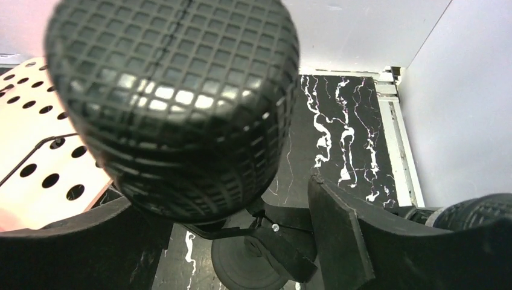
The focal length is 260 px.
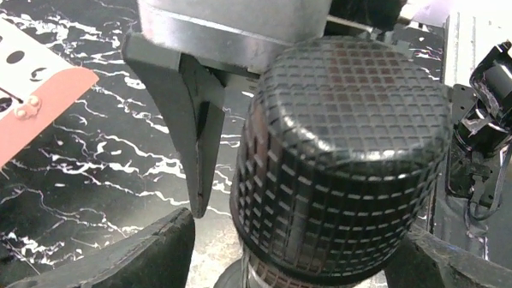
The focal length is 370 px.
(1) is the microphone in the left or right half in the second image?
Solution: right
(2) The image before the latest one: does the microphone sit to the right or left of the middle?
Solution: left
